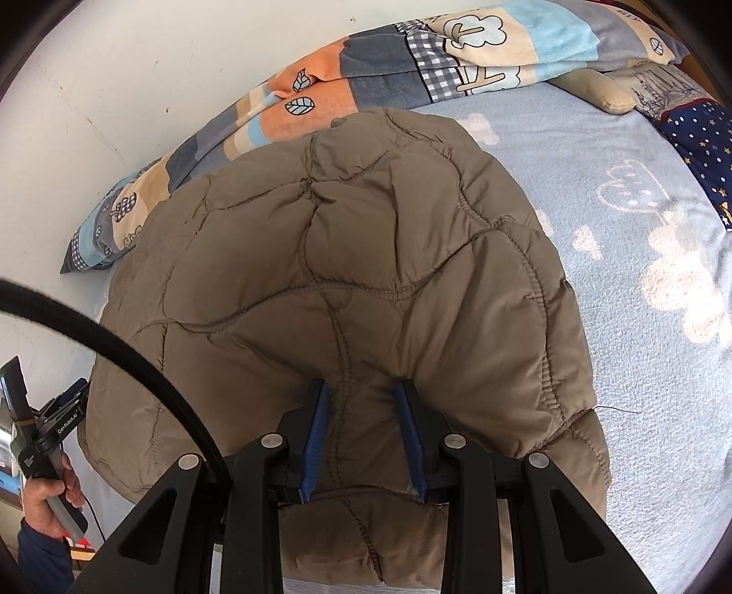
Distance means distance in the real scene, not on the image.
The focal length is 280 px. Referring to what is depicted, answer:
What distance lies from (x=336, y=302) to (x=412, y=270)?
0.038m

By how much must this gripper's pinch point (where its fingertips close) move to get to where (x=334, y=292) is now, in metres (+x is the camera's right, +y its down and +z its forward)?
(-0.013, -0.046, 0.002)

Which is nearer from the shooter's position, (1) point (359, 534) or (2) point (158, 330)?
(1) point (359, 534)

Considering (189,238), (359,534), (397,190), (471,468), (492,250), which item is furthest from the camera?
(189,238)

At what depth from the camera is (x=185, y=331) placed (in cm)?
13.5

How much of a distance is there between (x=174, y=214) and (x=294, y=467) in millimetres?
229

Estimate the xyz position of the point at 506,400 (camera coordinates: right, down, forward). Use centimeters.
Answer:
(5.7, 3.4, 9.5)

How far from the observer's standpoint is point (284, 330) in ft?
0.415

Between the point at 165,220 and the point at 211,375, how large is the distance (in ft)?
0.549

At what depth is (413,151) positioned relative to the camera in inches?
6.18

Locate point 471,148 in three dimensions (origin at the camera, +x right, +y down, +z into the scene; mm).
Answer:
(78, -115, 159)

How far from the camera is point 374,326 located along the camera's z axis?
0.403 feet

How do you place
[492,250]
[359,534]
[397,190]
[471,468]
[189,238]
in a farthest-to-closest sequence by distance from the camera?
[189,238] → [397,190] → [492,250] → [359,534] → [471,468]

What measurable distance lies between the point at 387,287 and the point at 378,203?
5.0cm

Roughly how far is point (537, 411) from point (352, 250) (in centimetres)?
11.2

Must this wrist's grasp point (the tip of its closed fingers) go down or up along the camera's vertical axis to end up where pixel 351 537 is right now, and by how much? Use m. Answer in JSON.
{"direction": "down", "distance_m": 0.059}

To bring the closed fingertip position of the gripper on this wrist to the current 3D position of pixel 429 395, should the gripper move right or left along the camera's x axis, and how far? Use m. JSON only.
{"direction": "right", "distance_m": 0.028}

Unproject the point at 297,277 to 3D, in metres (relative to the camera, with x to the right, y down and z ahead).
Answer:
(-0.032, -0.019, 0.139)

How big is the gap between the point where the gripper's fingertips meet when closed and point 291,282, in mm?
64

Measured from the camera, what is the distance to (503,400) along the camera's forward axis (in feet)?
0.315

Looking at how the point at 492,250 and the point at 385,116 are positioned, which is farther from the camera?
the point at 385,116

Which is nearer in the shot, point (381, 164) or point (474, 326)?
point (474, 326)

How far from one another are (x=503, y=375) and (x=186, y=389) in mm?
150

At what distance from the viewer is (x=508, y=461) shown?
0.068m

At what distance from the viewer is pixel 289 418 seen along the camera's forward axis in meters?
0.089

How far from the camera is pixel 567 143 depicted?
22.1 cm

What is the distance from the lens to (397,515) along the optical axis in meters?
0.093
